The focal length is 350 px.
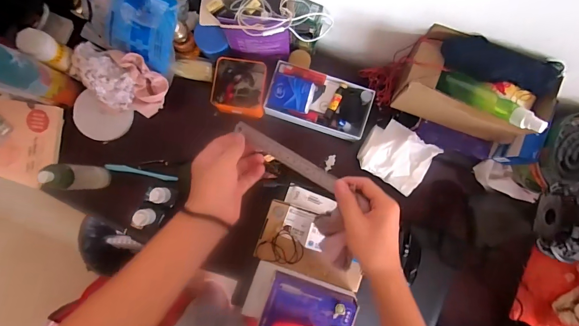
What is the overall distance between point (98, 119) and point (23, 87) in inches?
5.34

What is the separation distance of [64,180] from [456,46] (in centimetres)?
62.7

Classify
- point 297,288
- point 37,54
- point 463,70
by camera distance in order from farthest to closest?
point 37,54 → point 297,288 → point 463,70

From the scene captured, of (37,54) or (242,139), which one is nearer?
(242,139)

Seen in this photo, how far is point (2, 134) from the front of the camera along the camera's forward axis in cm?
67.2

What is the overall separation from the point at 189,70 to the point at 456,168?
58.4 cm

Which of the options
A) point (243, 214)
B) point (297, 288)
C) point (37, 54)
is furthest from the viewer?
point (243, 214)

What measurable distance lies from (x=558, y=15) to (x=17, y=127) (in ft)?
3.530

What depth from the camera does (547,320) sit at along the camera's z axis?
865 millimetres

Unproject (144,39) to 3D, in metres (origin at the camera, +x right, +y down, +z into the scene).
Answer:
(-0.239, -0.203, 0.586)

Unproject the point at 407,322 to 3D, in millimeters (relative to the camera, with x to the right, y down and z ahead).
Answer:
(127, 170, 364)

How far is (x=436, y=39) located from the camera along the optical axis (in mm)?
510

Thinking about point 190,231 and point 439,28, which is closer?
point 190,231

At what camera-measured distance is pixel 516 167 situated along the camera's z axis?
0.606m

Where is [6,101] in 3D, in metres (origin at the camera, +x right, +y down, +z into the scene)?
(-0.515, -0.112, 0.655)

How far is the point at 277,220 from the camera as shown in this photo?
629 mm

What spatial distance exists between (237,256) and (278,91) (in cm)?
38.3

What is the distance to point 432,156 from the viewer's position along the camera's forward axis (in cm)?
61.0

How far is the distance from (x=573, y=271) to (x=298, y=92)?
0.879 meters

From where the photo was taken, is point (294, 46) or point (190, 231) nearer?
point (190, 231)

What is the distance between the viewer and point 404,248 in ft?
2.048

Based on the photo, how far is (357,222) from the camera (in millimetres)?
399

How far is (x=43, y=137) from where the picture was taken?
668 mm
